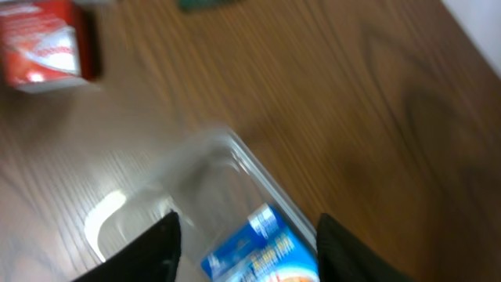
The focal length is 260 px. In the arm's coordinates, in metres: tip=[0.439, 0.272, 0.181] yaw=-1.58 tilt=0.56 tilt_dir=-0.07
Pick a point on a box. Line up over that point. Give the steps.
Box: at (48, 62)
Spot straight below the gripper: (242, 193)
Error right in the image: about -0.200 m
Error up in the image: about 0.132 m
Image right, in the arm's axes = (cos(yaw), sin(yaw)) = (cos(-1.58), sin(-1.58)) = (-0.009, -1.000)
Image up, in the arm's axes = (-sin(yaw), cos(yaw)) = (1.000, -0.009)
Move = error right * image right + error up * image up = -0.200 * (-0.009, -1.000) + 0.132 * (1.000, -0.009) = (0.134, 0.199) m
Goal = tip + move = (0.439, 0.272) + (0.134, 0.199) = (0.573, 0.471) m
Length of the move = sqrt(0.134^2 + 0.199^2) = 0.240 m
Lined up to begin with (within 0.02 m)? 0.240 >= 0.02, so no
